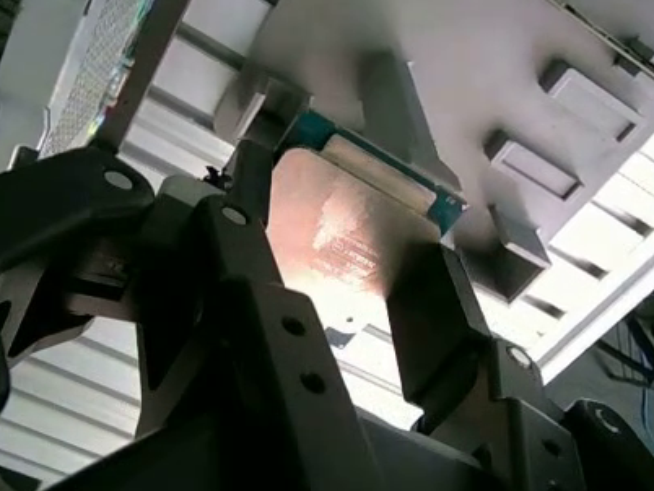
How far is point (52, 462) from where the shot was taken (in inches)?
21.30

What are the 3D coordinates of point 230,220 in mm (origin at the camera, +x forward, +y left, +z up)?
(107, 16, 4)

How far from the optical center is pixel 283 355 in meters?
0.08

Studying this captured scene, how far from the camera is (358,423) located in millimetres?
76

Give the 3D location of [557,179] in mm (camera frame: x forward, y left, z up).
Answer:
(379, -132, 38)

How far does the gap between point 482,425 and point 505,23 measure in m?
0.29

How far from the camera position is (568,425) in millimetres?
111

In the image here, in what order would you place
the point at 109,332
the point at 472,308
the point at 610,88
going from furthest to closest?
the point at 109,332, the point at 610,88, the point at 472,308

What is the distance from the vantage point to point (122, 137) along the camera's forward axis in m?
0.36

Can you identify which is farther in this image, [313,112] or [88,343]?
[88,343]

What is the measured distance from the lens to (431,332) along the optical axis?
13.7 centimetres

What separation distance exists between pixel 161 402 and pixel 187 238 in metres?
0.03

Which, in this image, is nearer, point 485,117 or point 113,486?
point 113,486

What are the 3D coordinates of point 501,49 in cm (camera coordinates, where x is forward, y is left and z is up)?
(34.7, -9.2, 10.3)

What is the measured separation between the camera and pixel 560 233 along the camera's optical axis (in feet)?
1.37

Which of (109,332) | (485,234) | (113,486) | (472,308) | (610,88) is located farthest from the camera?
(109,332)

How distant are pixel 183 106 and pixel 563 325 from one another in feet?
0.98

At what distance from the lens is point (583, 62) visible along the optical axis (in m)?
0.35

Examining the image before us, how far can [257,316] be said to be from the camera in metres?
0.08

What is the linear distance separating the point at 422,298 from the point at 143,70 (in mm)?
245

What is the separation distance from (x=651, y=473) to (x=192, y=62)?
12.26 inches

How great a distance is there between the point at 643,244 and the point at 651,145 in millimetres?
72
